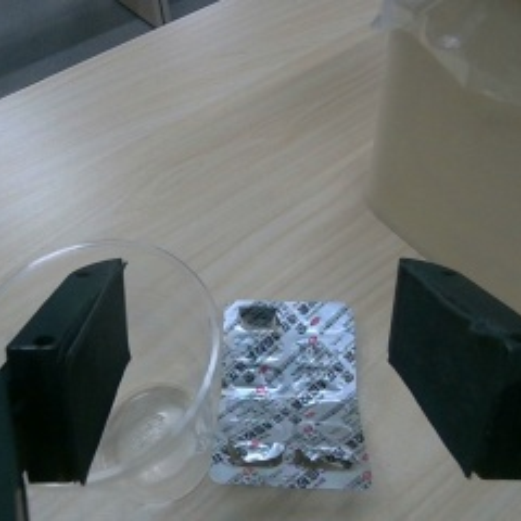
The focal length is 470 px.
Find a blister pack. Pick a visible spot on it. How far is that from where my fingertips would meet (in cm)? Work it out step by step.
Where the fingertips would meet: pixel (268, 287), depth ≈ 11.2 cm
Blister pack: pixel (291, 446), depth ≈ 17.5 cm
Ahead = object depth - fingertip depth = 17.5 - 11.2 = 6.3 cm
Right of the fingertips ≈ 1.5 cm
Down from the fingertips ≈ 6.3 cm
Distance = √(ahead² + right² + down²) = √(6.3² + 1.5² + 6.3²) = 9.0 cm
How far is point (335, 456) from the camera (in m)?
0.170
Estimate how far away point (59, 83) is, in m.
0.363
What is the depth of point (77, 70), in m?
0.371
